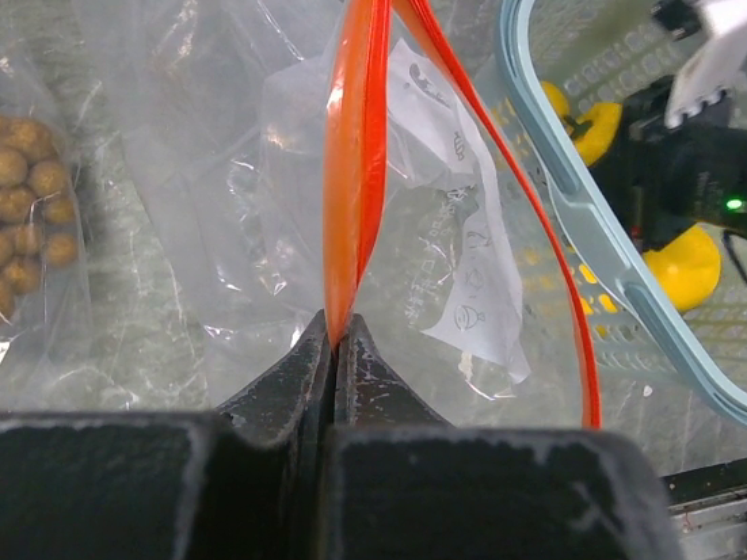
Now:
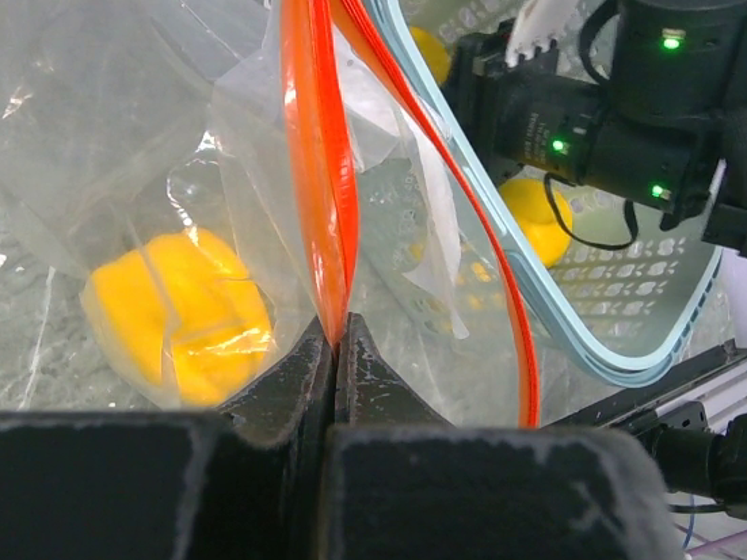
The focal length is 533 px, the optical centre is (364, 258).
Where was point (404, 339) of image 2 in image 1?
[535, 364]
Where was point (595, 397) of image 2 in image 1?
out of view
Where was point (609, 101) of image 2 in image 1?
moved
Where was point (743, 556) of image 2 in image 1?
out of view
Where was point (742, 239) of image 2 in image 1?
moved
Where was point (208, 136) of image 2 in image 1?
hidden
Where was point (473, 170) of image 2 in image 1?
[599, 206]
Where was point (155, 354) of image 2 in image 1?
hidden
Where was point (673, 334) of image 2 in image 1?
out of view
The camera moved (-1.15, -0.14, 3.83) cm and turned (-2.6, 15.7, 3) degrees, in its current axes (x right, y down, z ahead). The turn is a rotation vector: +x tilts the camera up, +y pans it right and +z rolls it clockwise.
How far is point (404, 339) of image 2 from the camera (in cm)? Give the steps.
In image 1: (535, 364)
Lens distortion: small
With the camera's turn undone = (535, 364) rotated by (2.6, -15.7, -3) degrees = (387, 330)
Disparity in x = 387 − 404 = -17 px
Pixels from centre = 387 − 364 = 23 px
Depth = (focal length × move right − pixels from centre × move ahead) / disparity = (533 × (-1.15) − 23 × 3.83) / (-17) = (-612.95 − 88.09) / (-17) = -701.04 / (-17) = 41.2 cm
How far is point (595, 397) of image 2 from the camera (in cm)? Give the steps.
In image 1: out of view, so can't triangulate
Estimated depth ≈ 53.3 cm
